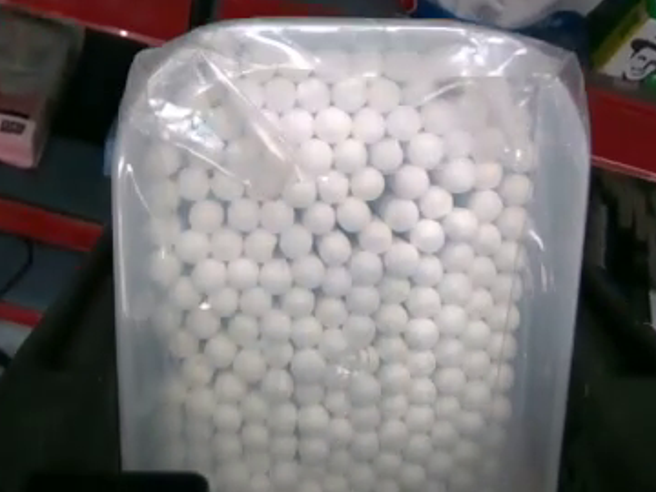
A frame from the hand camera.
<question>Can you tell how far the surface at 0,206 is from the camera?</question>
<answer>67.2 cm.</answer>
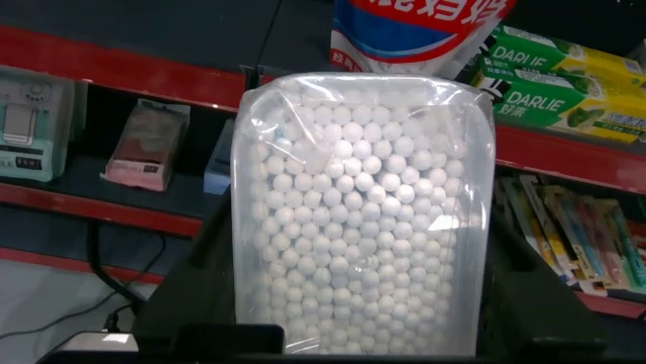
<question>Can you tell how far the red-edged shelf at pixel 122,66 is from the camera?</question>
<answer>30.5 cm.</answer>
